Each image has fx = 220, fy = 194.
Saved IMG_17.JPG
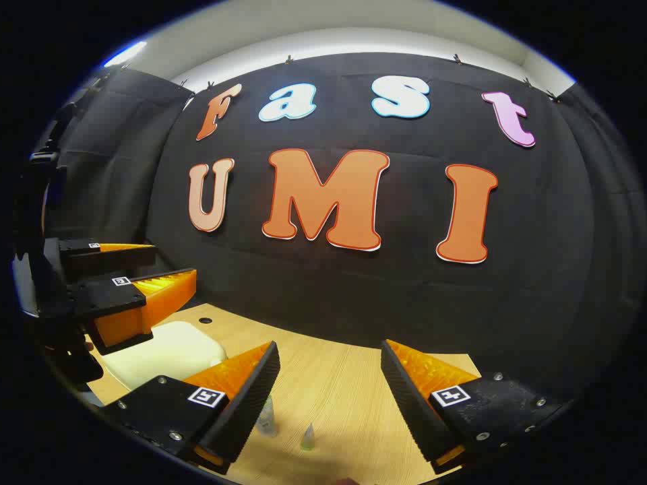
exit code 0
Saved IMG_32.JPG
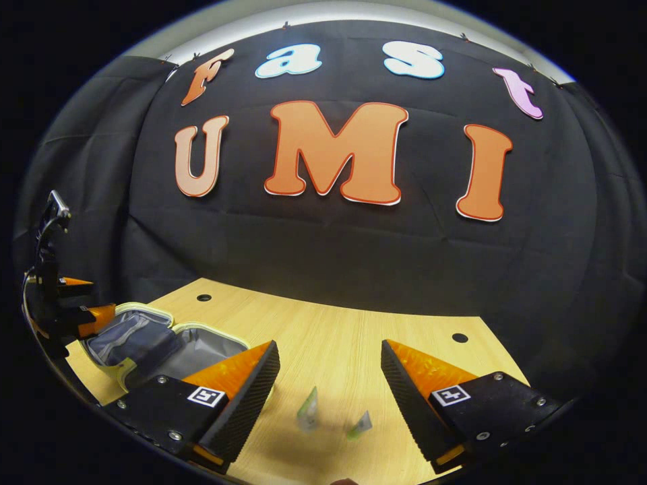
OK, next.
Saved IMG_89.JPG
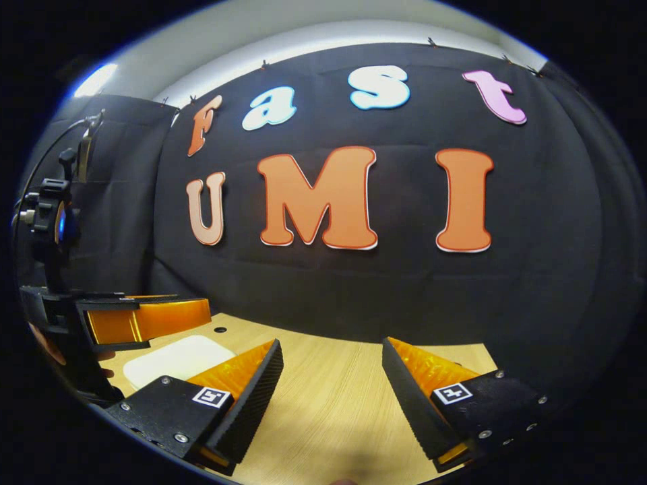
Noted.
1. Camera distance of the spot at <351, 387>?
441 mm
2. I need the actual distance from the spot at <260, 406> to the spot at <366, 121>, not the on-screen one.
678 mm
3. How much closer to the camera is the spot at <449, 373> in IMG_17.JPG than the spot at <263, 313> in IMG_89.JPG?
680 mm
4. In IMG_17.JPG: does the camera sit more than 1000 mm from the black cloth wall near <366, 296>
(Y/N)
N
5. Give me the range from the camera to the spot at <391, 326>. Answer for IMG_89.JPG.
599 mm
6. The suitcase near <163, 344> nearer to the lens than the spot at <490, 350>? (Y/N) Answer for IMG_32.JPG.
Y
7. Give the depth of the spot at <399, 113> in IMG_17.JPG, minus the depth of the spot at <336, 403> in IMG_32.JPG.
215 mm
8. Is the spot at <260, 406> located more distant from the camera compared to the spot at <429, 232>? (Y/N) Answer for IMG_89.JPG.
N
